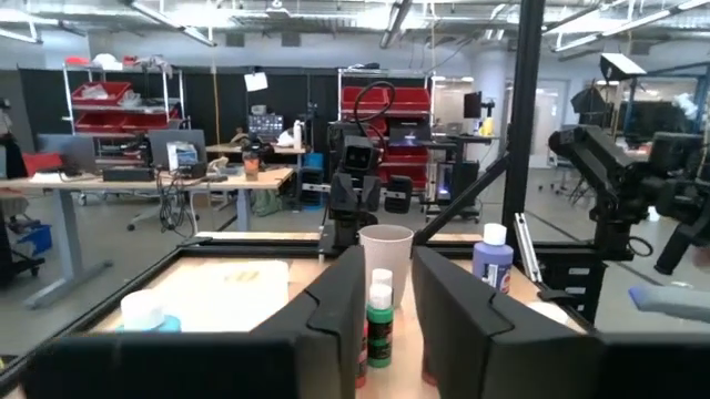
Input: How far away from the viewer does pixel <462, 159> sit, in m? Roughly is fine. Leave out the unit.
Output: 4.1
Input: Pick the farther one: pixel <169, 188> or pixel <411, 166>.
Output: pixel <411, 166>
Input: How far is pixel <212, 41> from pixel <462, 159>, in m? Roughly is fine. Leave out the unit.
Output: 3.6
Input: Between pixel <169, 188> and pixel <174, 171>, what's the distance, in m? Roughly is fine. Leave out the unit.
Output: 0.2
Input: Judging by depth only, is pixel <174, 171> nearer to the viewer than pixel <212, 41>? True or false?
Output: True.
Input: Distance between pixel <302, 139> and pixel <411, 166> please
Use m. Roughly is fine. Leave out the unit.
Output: 1.4
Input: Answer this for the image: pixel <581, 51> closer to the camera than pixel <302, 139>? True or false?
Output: False.
